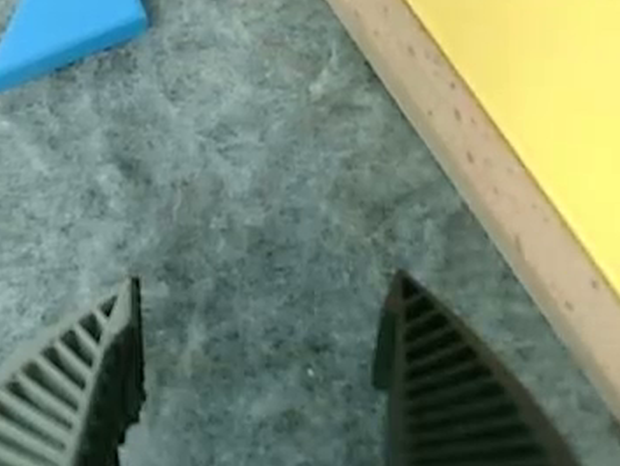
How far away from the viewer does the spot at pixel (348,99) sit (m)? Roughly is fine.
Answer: ~0.15m
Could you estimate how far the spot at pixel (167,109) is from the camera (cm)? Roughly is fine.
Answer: ~15cm
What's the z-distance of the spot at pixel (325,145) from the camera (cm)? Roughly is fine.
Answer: ~15cm
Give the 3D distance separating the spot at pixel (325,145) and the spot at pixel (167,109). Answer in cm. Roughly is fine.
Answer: ~3cm
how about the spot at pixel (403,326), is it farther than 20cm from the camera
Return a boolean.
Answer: false
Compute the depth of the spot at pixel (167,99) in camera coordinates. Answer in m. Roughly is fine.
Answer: ~0.15m
